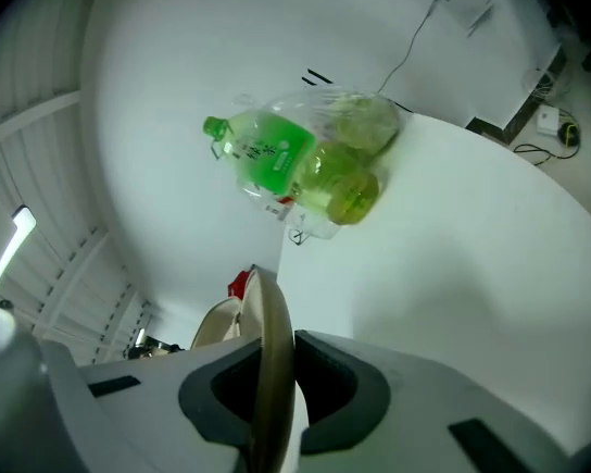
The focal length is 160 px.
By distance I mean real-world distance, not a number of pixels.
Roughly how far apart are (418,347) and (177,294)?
3.494 meters

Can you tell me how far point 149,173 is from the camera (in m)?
0.986

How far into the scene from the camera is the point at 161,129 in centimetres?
78.1

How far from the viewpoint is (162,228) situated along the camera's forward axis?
1.397 metres

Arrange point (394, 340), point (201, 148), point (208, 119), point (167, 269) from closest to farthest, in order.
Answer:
point (394, 340) → point (208, 119) → point (201, 148) → point (167, 269)

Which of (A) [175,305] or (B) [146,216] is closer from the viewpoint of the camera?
(B) [146,216]

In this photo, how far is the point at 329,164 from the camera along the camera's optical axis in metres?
0.227

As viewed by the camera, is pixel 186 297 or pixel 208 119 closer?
pixel 208 119

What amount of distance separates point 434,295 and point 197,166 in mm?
1290

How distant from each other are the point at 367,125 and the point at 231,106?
84.9 centimetres

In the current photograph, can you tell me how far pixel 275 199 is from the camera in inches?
11.77

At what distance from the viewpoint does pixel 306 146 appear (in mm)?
210

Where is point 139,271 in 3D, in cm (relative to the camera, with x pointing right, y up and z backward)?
(-270.2, -55.9, -211.6)

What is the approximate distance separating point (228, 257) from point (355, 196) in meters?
1.629

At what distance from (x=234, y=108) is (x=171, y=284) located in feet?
9.063

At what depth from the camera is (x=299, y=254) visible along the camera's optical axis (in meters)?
0.492

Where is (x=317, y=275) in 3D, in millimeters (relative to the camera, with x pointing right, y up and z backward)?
(48, -84, -344)

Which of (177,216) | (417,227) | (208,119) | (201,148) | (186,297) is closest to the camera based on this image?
(417,227)

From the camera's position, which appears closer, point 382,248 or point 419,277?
point 419,277

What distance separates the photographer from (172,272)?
6.479 feet

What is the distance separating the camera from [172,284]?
2.252 meters

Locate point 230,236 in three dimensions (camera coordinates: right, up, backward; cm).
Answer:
(-59.2, 0.5, -143.6)

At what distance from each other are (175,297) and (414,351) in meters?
3.776
